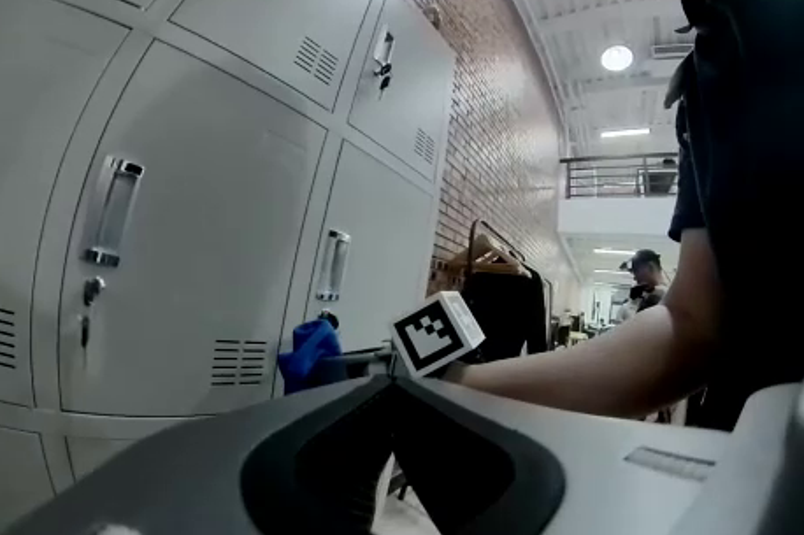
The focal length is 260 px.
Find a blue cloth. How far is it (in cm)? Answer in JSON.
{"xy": [315, 339], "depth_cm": 29.9}
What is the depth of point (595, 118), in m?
3.986
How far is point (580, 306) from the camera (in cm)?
425.1
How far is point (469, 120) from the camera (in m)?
1.698
